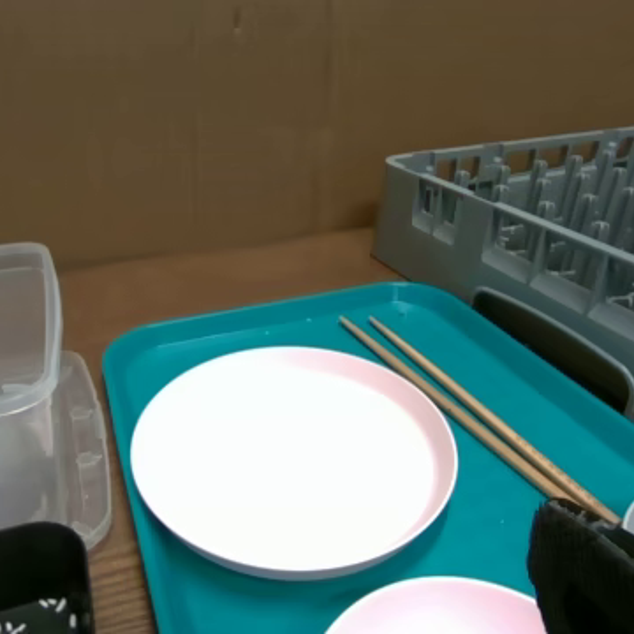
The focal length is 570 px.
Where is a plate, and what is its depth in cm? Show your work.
Pixel: (294, 448)
Edges: (131, 463), (457, 463)
Size in the image = 457 - 131 = 326 px
Actual size ≈ 18.2 cm
Distance from the camera = focal length · actual size / size in the image = 570 · 18.2 / 326 = 31.8 cm
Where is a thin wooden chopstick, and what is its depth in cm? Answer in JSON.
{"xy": [486, 414], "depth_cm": 37.4}
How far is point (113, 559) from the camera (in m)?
0.289
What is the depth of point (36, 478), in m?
0.261
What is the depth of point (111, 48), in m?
0.515
